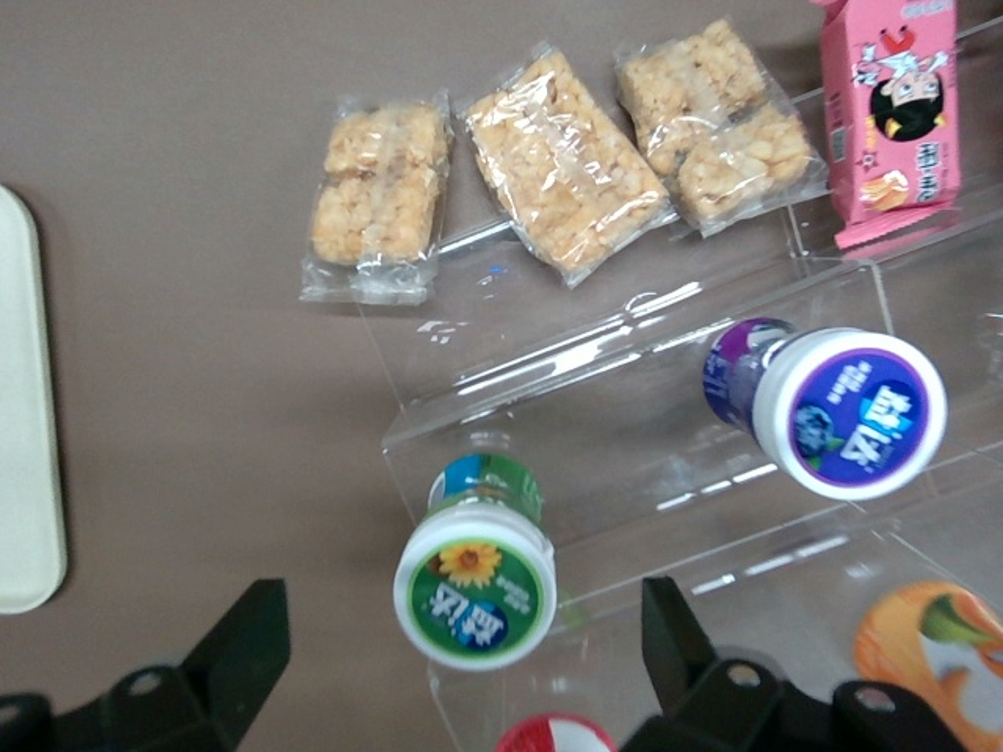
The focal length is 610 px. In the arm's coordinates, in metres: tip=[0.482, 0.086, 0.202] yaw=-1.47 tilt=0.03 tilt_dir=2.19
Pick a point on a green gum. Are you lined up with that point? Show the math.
Green gum: at (475, 583)
Spot straight below the gripper: (483, 516)
Gap right in the image ≈ -0.002 m
Gap up in the image ≈ -0.021 m
Image right, in the arm's axes = (cos(yaw), sin(yaw)) = (cos(-1.47), sin(-1.47)) = (0.101, -0.995)
Image up, in the arm's axes = (-sin(yaw), cos(yaw)) = (0.995, 0.101)
Move = gap right · image right + gap up · image up = -0.002 · (0.101, -0.995) + (-0.021) · (0.995, 0.101) = (-0.021, 0.000) m
New position = tip + move = (0.482, 0.086) + (-0.021, 0.000) = (0.461, 0.086) m
Distance to move = √((-0.021)² + 0.000²) = 0.021 m
Lined up (within 0.02 m)? 0.021 ≥ 0.02, so no
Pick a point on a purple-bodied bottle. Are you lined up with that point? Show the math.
Purple-bodied bottle: at (831, 406)
Spot straight below the gripper: (483, 516)
Gap right in the image ≈ 0.110 m
Gap up in the image ≈ 0.036 m
Image right, in the arm's axes = (cos(yaw), sin(yaw)) = (cos(-1.47), sin(-1.47)) = (0.101, -0.995)
Image up, in the arm's axes = (-sin(yaw), cos(yaw)) = (0.995, 0.101)
Move = gap right · image right + gap up · image up = 0.110 · (0.101, -0.995) + 0.036 · (0.995, 0.101) = (0.047, -0.106) m
New position = tip + move = (0.482, 0.086) + (0.047, -0.106) = (0.529, -0.020) m
Distance to move = √(0.047² + (-0.106)²) = 0.116 m
Lined up (within 0.02 m)? 0.116 ≥ 0.02, so no
